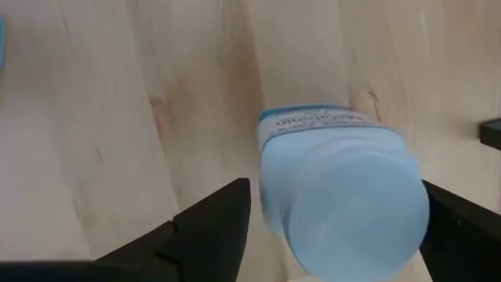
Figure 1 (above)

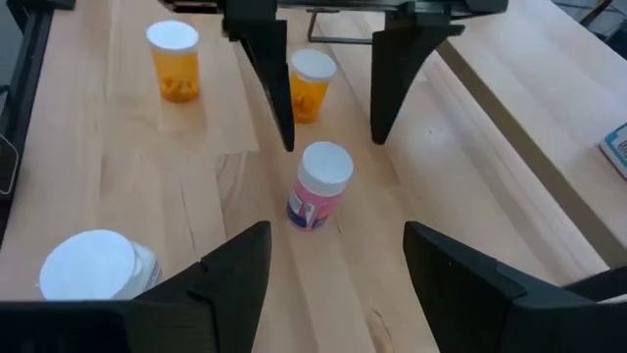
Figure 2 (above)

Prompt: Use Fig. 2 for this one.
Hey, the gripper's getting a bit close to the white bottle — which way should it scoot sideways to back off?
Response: Right

